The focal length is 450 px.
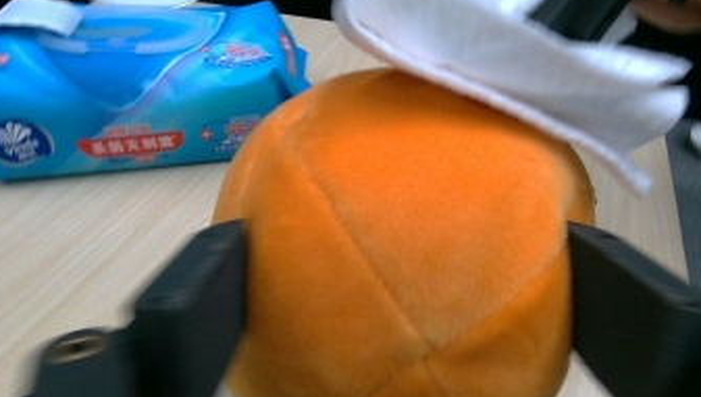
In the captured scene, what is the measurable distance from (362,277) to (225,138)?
22.8 centimetres

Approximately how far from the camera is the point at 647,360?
0.065m

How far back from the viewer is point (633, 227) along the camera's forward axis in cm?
25.2

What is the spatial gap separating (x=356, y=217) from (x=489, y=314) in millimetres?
29

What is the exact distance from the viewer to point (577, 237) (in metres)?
0.085

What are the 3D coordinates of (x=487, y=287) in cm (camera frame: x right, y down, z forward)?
(2.4, 1.6, 7.8)

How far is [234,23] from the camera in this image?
1.003 ft

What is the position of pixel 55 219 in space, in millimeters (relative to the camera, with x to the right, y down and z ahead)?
(-172, 12, 264)

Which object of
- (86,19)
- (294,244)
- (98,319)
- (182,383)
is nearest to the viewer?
(182,383)

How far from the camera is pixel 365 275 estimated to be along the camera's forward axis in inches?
3.11

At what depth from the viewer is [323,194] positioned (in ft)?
0.273

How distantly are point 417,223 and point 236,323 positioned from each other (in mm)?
38

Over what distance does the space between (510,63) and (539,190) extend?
28mm

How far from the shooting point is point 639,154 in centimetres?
30.3

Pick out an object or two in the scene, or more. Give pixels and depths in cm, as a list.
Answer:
- pack (115, 84): 26.1 cm
- ball (408, 281): 7.8 cm
- wipe (523, 57): 9.2 cm

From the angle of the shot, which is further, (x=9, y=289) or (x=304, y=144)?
(x=9, y=289)

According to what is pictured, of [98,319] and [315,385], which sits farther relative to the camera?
[98,319]

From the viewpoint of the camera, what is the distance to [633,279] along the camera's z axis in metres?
0.069
